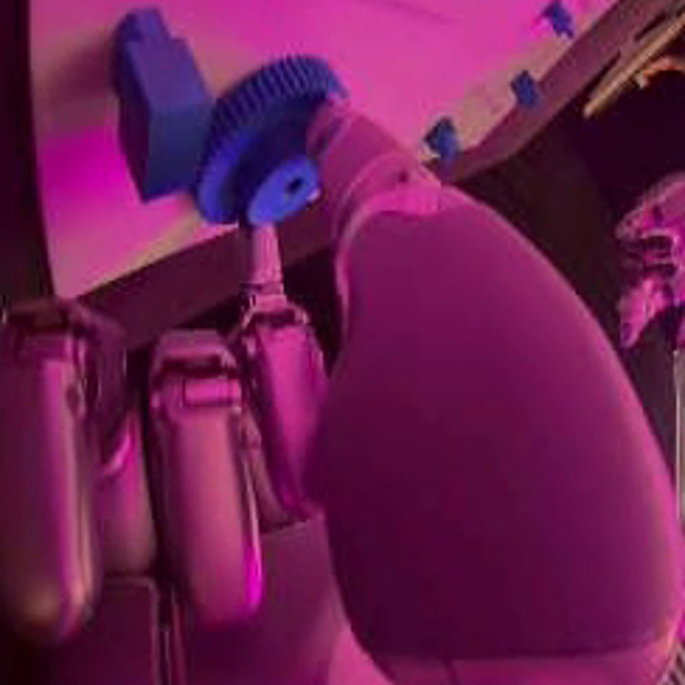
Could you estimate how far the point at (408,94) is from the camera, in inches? 6.7
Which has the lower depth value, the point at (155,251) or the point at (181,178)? point at (181,178)
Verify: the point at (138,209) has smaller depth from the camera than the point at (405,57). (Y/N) Y
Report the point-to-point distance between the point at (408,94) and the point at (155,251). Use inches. 5.2
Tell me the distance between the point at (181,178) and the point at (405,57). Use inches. 4.4
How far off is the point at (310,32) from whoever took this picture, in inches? 3.7
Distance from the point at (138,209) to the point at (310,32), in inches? 2.8
